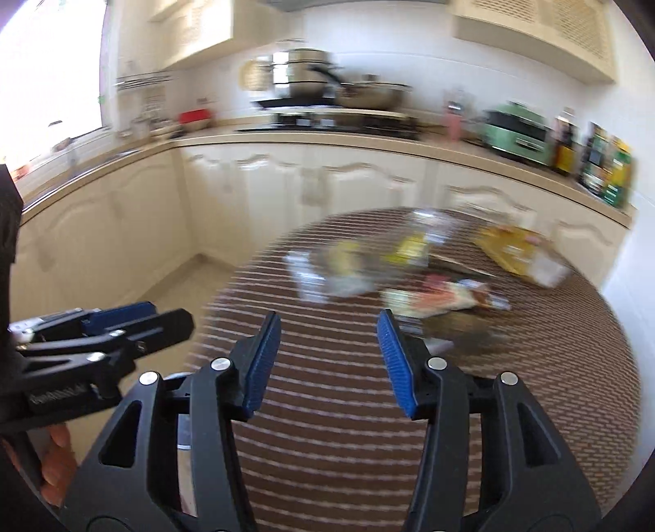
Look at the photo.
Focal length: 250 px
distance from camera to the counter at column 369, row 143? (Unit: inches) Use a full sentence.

The counter at column 369, row 143 lies at roughly 27.5 in from the camera.

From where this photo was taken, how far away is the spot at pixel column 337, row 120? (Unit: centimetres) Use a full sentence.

Along the camera's viewing axis, the spot at pixel column 337, row 120 is 82.6 cm out.

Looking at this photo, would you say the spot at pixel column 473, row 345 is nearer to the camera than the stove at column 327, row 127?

Yes.

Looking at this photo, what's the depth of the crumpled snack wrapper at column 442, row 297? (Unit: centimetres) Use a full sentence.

The estimated depth of the crumpled snack wrapper at column 442, row 297 from the camera is 24.1 cm.

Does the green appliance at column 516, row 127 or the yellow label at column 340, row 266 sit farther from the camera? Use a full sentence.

Checking the green appliance at column 516, row 127 against the yellow label at column 340, row 266, the farther from the camera turns out to be the green appliance.

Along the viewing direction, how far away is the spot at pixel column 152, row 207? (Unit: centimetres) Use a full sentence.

The depth of the spot at pixel column 152, row 207 is 103.3 cm.

